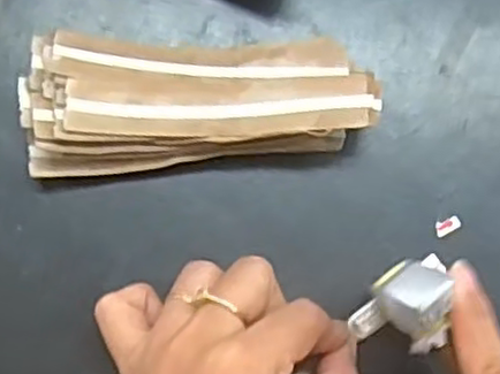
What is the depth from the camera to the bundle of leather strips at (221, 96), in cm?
32.8
